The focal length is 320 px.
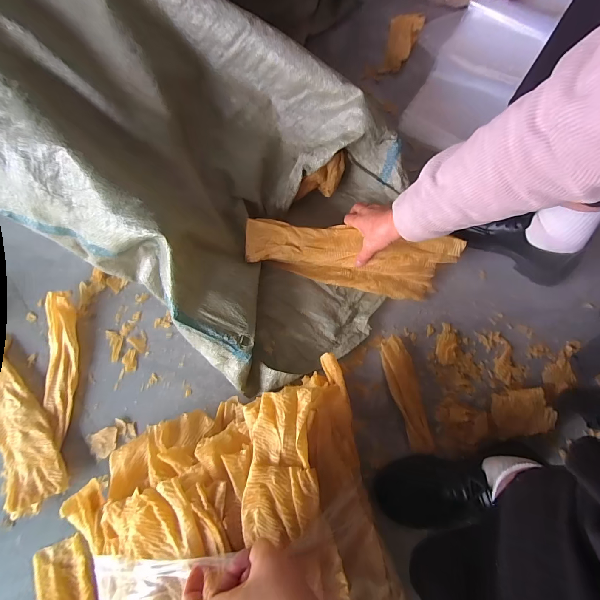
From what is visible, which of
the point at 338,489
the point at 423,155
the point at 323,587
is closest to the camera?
the point at 323,587

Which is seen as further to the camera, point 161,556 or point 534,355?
point 534,355

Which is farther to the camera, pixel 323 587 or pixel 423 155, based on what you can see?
pixel 423 155

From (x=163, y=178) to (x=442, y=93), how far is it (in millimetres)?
605

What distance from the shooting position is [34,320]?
586 mm

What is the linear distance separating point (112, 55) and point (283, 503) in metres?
0.61

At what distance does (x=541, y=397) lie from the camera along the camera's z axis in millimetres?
482

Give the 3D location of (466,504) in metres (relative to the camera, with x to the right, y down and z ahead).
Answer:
(0.222, 0.272, 0.407)

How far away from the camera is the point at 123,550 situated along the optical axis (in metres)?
0.34

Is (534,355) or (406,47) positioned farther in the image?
(406,47)

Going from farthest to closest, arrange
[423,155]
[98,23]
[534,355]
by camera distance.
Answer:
[423,155] → [534,355] → [98,23]

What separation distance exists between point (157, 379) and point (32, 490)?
0.725ft

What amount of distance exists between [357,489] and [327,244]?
14.78 inches

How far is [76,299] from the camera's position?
0.60 metres

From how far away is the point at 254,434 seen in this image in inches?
13.11

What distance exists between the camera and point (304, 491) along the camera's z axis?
1.069 ft

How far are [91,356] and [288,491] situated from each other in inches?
16.61

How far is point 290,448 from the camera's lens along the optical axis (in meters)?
0.34

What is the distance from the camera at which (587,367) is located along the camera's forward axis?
29.4cm

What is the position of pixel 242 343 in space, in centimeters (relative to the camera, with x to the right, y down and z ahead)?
(-8.5, 6.8, 48.6)

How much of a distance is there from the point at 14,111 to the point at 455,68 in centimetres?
79.0

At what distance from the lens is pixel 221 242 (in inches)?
21.13

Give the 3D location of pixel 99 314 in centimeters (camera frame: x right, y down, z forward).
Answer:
(-34.9, 2.7, 57.5)
